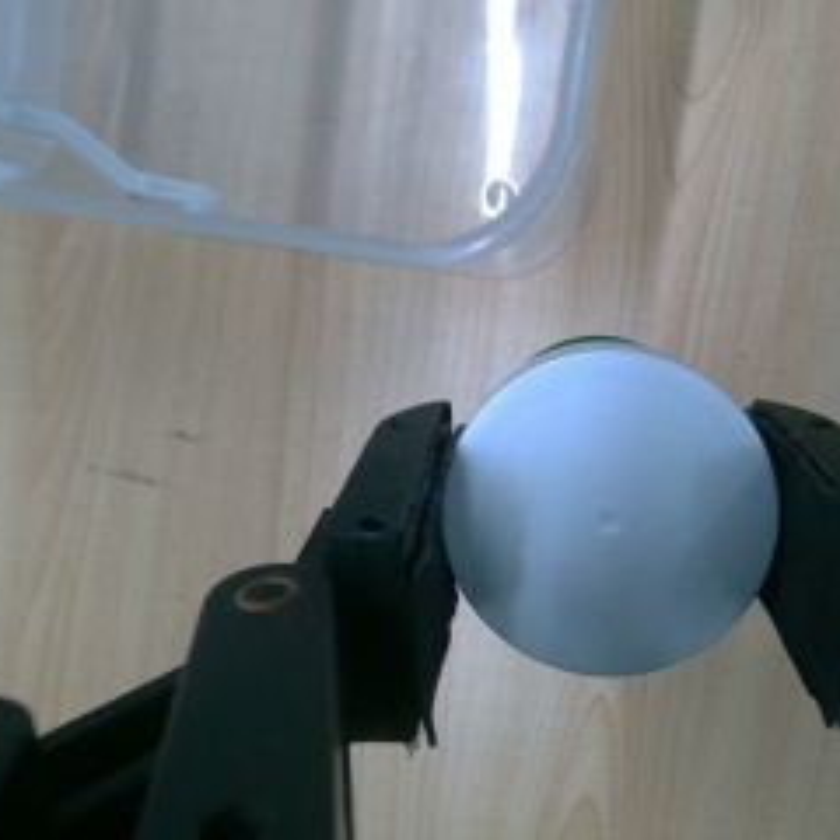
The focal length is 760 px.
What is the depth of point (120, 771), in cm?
6.5
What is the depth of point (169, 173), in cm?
27.9
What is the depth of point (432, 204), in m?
0.266
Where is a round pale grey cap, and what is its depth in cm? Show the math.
Position in the image: (610, 495)
Opposite edges: (464, 438), (758, 585)
Span in the image = √((758 − 464)² + (585 − 438)²) = 329 px
Actual span ≈ 3.9 cm
Distance from the camera = focal length × actual span ÷ span in the image = 760 × 3.9 ÷ 329 = 9.0 cm
